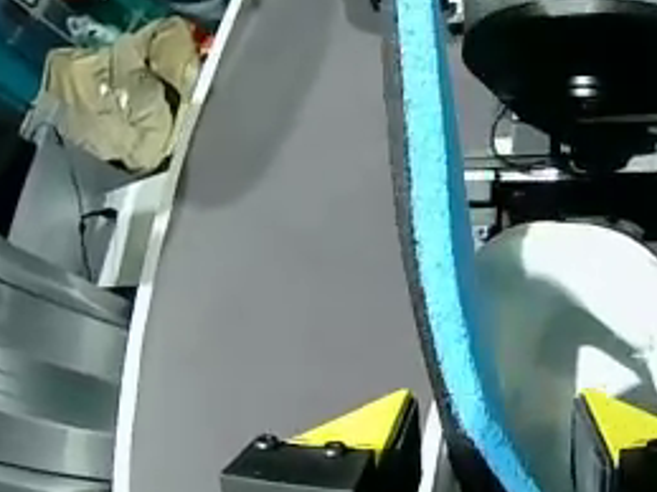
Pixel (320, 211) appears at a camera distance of 32.8 centimetres.
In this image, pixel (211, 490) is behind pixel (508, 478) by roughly 23.3 centimetres.
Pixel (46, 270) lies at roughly 70.6 centimetres from the camera.
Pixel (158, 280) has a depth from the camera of 43.3 centimetres.
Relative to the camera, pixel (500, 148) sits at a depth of 19.0 centimetres.
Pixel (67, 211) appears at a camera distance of 103.1 centimetres.
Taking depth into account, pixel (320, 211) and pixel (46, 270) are 56.2 centimetres apart.
